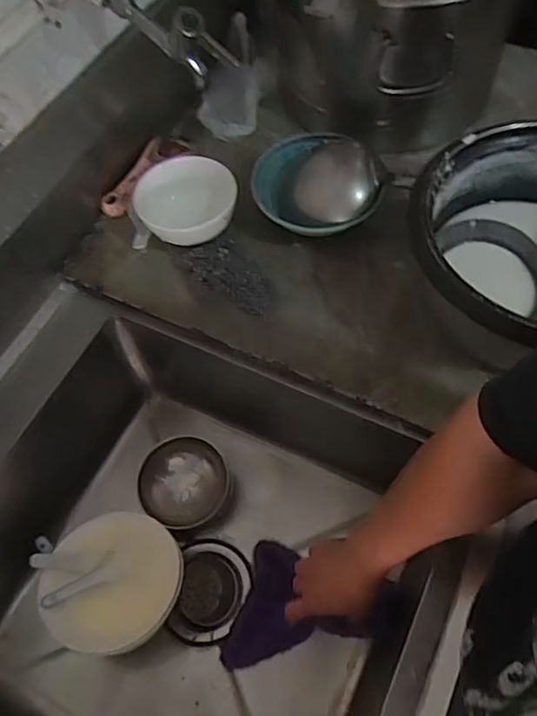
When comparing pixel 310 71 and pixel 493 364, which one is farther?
pixel 310 71

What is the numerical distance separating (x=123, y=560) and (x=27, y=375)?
246 mm

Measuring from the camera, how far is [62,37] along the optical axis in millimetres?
592

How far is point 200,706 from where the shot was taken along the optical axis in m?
0.62

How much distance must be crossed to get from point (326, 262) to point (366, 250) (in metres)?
0.05

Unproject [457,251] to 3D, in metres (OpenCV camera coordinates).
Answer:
(0.200, -0.112, 0.596)

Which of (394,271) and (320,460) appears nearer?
(394,271)

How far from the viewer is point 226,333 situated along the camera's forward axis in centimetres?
59.4

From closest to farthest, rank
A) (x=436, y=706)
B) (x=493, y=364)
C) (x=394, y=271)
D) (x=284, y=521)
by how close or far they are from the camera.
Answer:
(x=436, y=706), (x=493, y=364), (x=394, y=271), (x=284, y=521)

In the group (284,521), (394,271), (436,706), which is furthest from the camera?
(284,521)

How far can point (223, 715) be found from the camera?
24.12 inches

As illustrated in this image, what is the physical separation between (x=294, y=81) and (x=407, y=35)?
0.17 metres

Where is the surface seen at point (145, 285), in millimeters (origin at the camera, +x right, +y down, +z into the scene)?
(-137, -81, 628)

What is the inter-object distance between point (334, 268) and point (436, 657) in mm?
391

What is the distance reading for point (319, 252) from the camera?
0.64 meters

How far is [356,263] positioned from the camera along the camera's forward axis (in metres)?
0.63

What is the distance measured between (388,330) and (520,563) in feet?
0.82

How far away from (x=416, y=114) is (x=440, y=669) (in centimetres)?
57.9

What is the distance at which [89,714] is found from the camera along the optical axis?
2.024 feet

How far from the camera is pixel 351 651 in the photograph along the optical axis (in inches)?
24.89

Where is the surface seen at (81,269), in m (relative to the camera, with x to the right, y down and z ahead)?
(-0.218, -0.103, 0.656)

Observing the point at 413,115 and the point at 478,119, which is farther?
the point at 478,119

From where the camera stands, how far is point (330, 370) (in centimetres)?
56.4
